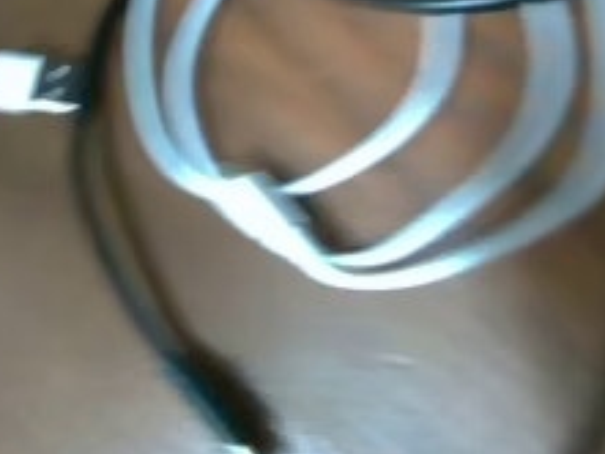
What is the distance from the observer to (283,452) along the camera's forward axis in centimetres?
19.7

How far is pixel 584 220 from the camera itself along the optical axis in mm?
180

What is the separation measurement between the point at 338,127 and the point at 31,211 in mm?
86

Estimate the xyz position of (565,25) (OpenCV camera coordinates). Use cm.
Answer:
(5.5, -4.2, 18.6)

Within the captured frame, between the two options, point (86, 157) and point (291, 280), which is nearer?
point (291, 280)

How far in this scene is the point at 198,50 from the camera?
217 millimetres

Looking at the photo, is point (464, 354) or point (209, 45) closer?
point (464, 354)

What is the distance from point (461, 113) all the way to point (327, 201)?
1.39 inches

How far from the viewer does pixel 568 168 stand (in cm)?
18.3

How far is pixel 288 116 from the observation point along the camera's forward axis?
8.13 inches

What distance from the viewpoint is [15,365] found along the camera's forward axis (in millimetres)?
225

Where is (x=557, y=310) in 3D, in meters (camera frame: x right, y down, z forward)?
(0.050, 0.016, 0.180)

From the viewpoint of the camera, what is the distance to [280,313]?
0.201 meters

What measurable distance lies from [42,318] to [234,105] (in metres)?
0.073

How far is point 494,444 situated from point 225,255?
7.1 centimetres

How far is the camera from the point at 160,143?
0.218 metres

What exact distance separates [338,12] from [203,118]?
0.135 ft

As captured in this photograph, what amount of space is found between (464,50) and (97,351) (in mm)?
112

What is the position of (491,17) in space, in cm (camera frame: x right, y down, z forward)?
(4.1, -4.6, 19.2)

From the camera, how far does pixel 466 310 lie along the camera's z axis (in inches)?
7.35
